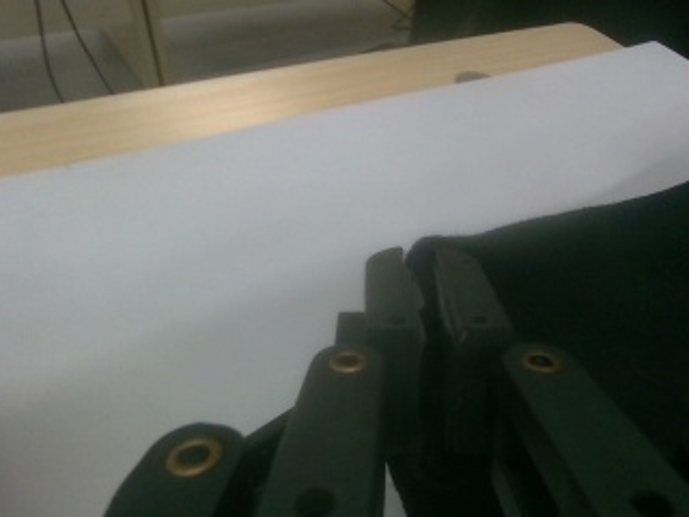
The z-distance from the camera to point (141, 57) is 1361mm.
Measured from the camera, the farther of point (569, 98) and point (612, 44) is point (612, 44).
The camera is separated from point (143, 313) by 224mm.
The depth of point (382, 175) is 308mm.
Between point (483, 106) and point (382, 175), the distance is 135mm.
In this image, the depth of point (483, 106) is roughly 380mm.
